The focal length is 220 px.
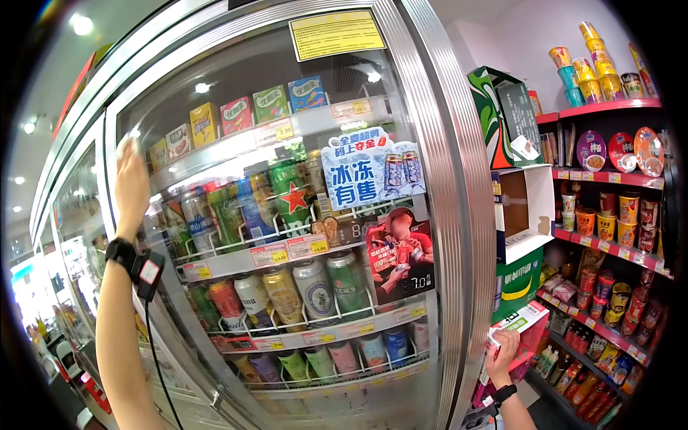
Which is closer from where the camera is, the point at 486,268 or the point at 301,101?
the point at 486,268

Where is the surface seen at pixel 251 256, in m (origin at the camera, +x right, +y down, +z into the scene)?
(-0.170, 0.068, 0.382)

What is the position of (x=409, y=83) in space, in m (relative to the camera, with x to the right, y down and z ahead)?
(0.092, -0.187, 0.254)

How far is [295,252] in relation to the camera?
38.5 cm

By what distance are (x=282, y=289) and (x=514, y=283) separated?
1.703 ft

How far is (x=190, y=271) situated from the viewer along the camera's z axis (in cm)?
37.7

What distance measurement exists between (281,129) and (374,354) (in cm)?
54.4

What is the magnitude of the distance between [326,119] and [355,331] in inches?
16.65

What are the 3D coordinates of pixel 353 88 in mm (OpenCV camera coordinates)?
(108, -1321, 1939)

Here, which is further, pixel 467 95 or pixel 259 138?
pixel 259 138

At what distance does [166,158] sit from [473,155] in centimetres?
58.4

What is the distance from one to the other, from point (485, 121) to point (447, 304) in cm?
35.0

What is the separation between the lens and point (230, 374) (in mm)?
404

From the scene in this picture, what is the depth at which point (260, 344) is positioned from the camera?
16.46 inches

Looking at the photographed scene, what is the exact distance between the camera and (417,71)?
0.250 metres

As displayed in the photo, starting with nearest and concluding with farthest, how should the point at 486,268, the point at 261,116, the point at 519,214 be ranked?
the point at 486,268, the point at 261,116, the point at 519,214

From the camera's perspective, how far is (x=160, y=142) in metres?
0.347

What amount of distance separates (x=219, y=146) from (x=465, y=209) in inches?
17.18

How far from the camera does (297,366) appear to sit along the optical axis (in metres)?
0.481

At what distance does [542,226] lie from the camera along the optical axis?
371 millimetres

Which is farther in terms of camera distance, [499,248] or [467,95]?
[499,248]

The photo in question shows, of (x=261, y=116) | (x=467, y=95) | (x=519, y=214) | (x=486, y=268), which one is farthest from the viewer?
(x=519, y=214)

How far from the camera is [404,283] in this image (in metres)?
0.310
